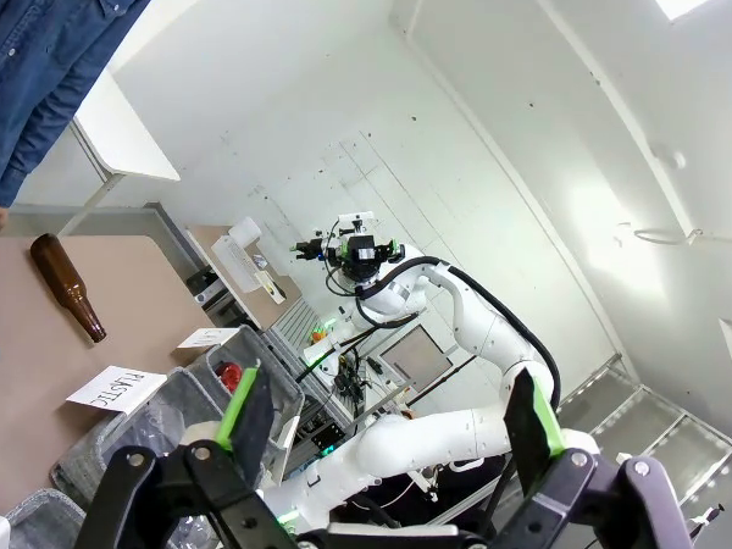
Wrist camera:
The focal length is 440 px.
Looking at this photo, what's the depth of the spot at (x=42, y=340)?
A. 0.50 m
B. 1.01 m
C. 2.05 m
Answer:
A
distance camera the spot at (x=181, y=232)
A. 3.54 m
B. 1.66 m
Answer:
A
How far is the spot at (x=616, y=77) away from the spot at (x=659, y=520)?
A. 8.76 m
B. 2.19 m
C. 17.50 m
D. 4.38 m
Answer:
B
